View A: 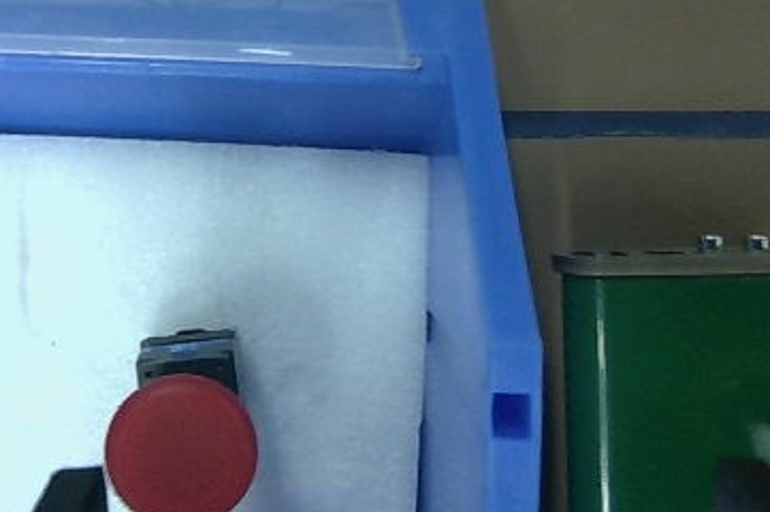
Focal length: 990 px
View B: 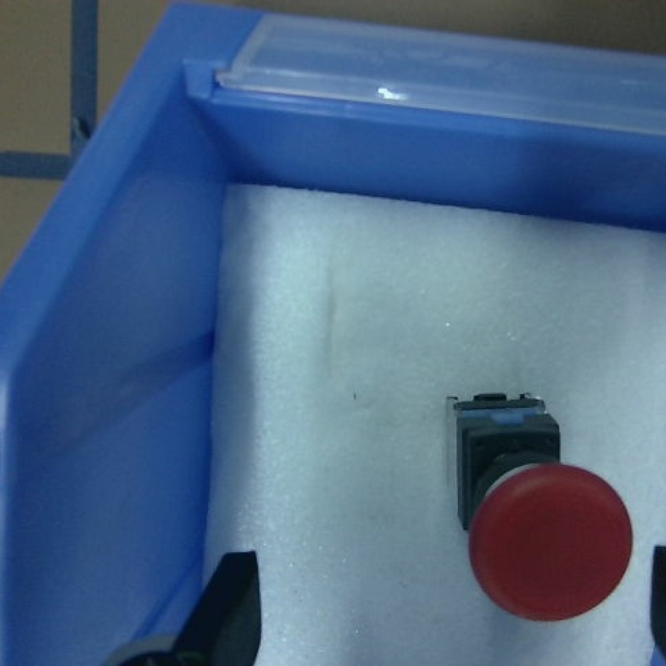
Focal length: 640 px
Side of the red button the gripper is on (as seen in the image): left
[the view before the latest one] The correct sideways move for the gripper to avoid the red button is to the right.
